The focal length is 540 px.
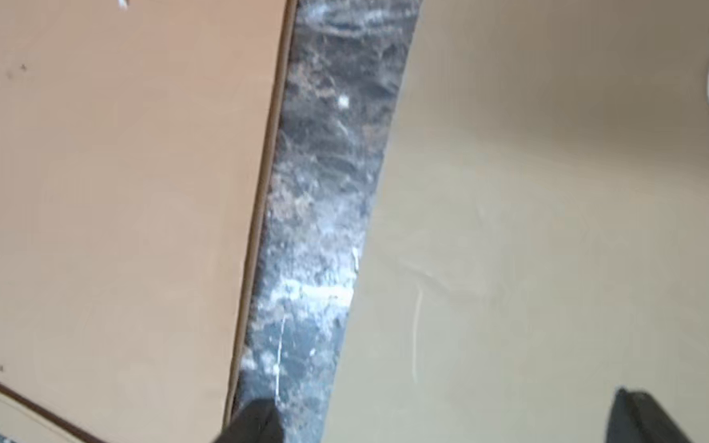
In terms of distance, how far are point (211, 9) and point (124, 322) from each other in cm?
12.2

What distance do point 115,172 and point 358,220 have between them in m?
0.098

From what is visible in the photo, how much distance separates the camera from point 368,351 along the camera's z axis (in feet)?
0.634

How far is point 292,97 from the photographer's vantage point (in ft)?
0.592

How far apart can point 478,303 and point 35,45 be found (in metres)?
0.187

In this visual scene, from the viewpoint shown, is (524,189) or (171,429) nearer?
(524,189)

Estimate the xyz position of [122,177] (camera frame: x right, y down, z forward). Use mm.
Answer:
(-84, -18, 218)

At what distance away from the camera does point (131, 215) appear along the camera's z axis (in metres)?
0.221

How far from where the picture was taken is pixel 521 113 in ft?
0.484

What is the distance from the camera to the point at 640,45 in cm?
12.8

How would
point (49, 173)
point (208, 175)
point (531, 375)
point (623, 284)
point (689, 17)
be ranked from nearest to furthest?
point (689, 17)
point (623, 284)
point (531, 375)
point (208, 175)
point (49, 173)

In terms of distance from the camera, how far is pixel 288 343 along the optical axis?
0.693 ft

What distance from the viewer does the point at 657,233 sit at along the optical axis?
0.141 m

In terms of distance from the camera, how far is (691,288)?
14.1 centimetres

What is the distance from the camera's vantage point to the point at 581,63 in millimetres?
136

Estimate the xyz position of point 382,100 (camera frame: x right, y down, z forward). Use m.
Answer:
(0.009, -0.036, 0.167)

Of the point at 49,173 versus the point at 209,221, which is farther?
the point at 49,173

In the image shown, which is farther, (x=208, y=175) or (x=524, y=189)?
(x=208, y=175)

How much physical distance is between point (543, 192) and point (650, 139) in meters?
0.033

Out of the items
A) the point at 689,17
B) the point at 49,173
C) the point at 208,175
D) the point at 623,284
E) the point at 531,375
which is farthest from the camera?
the point at 49,173

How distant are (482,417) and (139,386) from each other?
139 millimetres

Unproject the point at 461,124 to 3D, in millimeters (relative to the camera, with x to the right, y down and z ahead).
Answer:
(32, -27, 155)
